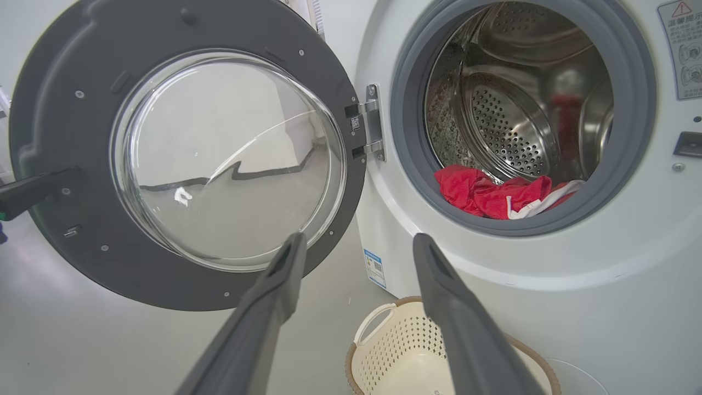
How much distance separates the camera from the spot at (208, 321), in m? Close to 0.766 meters.
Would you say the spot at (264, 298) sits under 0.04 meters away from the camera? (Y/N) N
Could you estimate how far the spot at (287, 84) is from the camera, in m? I'd estimate 0.405 meters.
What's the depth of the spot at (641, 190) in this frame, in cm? 26.2 centimeters from the camera.
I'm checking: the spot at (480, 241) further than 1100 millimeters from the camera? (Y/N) N
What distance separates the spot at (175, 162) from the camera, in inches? It's roughly 14.2 inches from the lens.
